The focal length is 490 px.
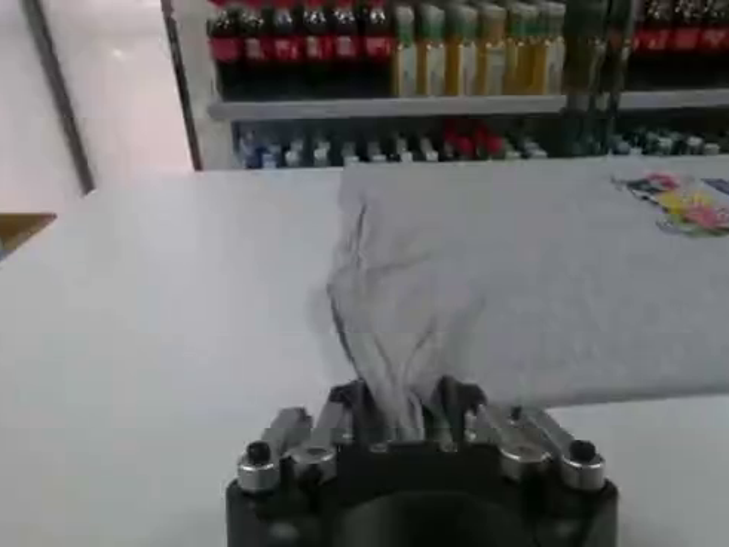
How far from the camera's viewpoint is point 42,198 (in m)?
1.959

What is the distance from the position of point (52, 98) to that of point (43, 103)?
0.185 feet

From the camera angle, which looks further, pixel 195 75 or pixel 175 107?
pixel 175 107

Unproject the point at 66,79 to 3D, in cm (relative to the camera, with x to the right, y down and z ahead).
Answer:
(-104.8, -68.1, 174.4)

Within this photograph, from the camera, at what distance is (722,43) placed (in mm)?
1086

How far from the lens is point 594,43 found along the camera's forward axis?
1092mm

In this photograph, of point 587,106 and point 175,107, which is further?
point 175,107

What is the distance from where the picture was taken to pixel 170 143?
73.96 inches

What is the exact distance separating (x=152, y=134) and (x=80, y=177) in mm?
334

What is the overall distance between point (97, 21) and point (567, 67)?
1506 millimetres

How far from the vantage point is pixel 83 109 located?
1798 millimetres

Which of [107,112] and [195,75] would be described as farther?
[107,112]

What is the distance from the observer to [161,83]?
1765mm

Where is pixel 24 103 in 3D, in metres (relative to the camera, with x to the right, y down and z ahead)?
(-1.218, -0.609, 1.779)

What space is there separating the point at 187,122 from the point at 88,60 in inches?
35.01

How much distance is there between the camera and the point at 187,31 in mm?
1100

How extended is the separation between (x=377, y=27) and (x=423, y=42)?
121 millimetres

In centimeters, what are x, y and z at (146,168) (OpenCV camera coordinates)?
(-84.8, -40.7, 192.5)

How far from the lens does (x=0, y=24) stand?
5.416 feet

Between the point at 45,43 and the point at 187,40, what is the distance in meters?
0.907

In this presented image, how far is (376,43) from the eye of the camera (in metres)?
1.076
